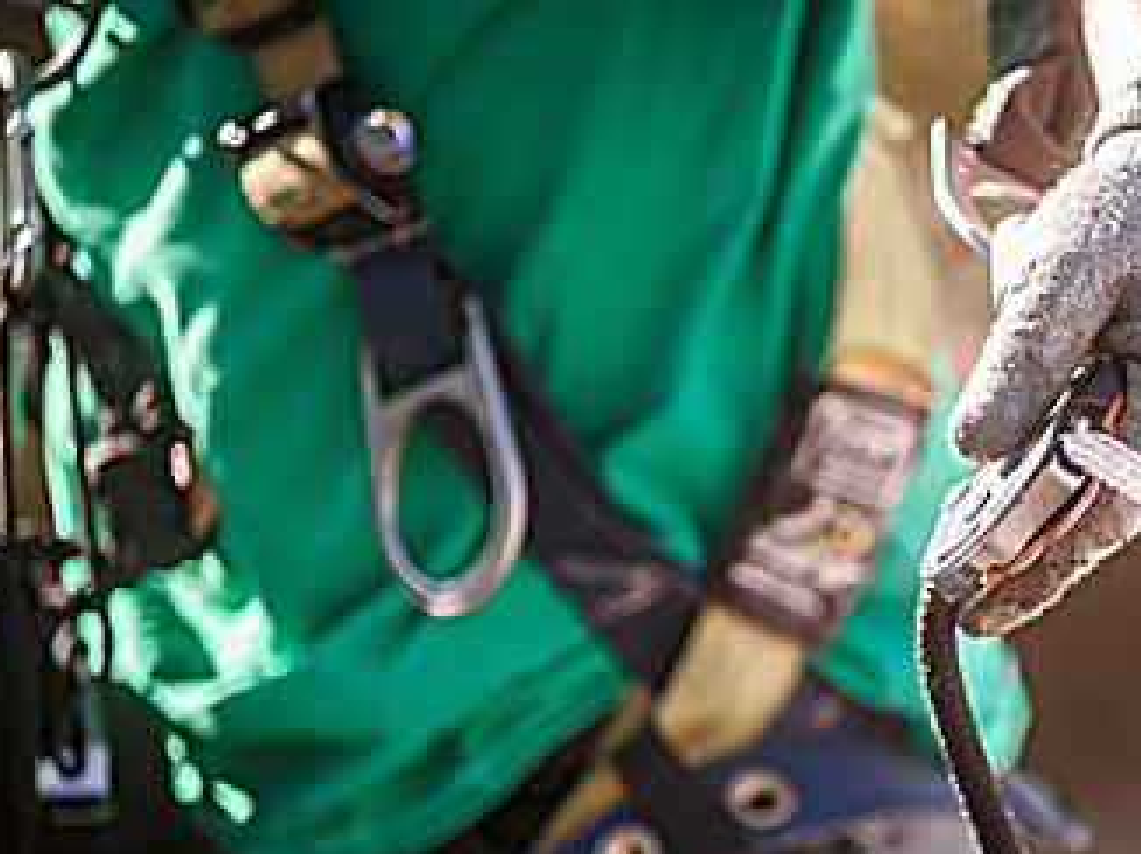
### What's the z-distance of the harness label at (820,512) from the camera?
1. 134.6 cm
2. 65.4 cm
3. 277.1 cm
1.

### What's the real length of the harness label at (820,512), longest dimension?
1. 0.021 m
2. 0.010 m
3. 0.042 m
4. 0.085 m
4.

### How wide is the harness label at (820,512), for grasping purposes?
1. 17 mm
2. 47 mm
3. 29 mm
2.

